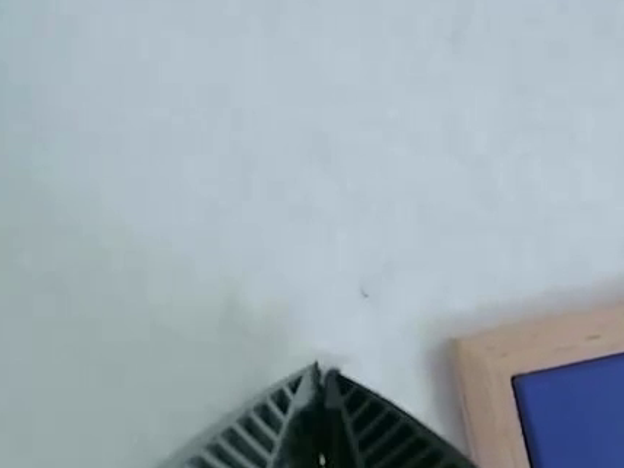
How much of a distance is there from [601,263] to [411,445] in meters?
0.067

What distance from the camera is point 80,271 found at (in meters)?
0.152

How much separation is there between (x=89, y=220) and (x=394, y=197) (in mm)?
69

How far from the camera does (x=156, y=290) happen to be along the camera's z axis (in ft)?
0.490

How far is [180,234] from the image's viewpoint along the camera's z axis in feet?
0.492

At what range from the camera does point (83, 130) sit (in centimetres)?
15.5

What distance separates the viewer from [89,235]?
153mm

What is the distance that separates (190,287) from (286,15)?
0.212 feet

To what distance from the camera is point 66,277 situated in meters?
0.152

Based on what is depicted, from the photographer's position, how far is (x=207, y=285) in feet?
0.486

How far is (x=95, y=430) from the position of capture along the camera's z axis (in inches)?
5.81

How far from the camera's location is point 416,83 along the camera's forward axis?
0.481 ft

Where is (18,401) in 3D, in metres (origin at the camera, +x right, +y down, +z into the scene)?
(-0.065, 0.038, 0.151)

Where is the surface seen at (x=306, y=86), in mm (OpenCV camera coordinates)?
(-1, -33, 150)

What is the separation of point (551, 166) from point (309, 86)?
5.6 centimetres

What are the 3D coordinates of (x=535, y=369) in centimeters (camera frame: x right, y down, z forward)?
(4.6, 2.8, 13.2)

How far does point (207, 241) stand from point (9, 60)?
0.062 m

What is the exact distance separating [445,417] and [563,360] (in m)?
0.028
